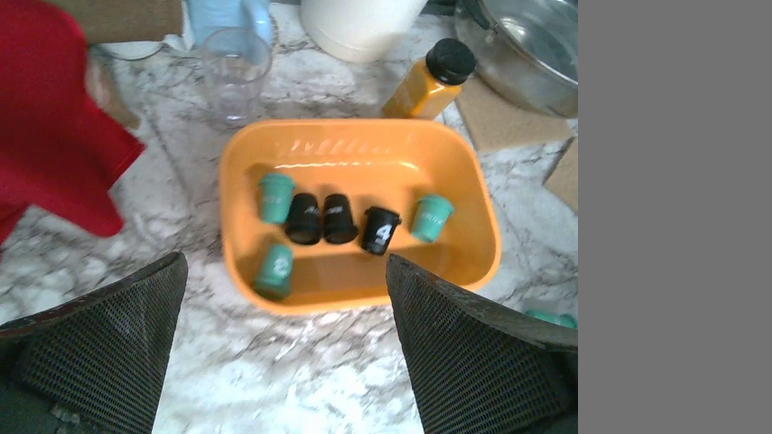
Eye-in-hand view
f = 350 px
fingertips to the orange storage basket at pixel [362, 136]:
22.6 centimetres
